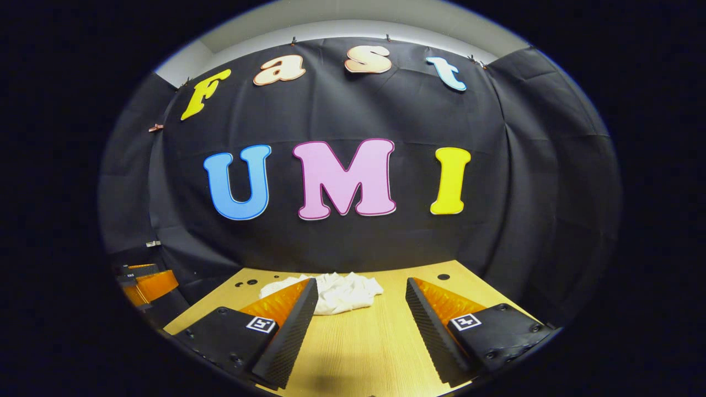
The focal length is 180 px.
(1) For the point at column 330, row 180 and the point at column 453, row 231, which is farther from the camera?
Solution: The point at column 453, row 231.
(2) If I'm looking through this camera, how far away is the point at column 485, row 263?
Solution: Roughly 70.7cm.
(3) What depth would a depth sensor at the camera report for the point at column 231, row 141?
Solution: Roughly 53.8cm.
(4) The point at column 369, row 113 — depth?
Solution: Roughly 60.4cm.
(5) What's the length of the vector from the point at column 231, row 141 to the point at column 453, row 231?
Solution: Roughly 105.6cm.
(6) I need to know if the point at column 362, row 231 is closer than 32cm to the camera. Answer yes or no.
Solution: No.
(7) please estimate depth for the point at column 399, row 89
Solution: Roughly 58.5cm.
